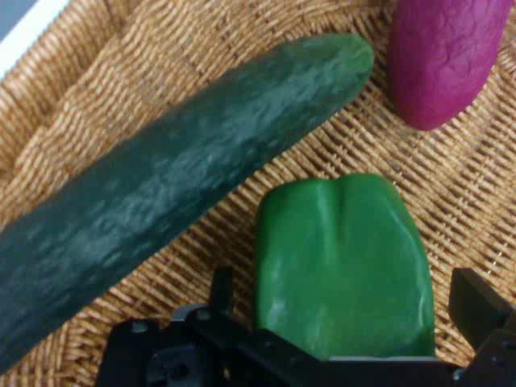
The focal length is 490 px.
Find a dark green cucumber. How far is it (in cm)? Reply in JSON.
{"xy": [176, 189], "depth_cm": 15.5}
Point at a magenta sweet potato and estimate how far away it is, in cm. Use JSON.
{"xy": [443, 60], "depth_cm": 19.6}
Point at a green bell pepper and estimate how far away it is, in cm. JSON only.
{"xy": [342, 258], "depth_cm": 16.0}
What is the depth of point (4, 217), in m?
0.187
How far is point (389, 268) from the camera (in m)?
0.158
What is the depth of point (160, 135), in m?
0.160
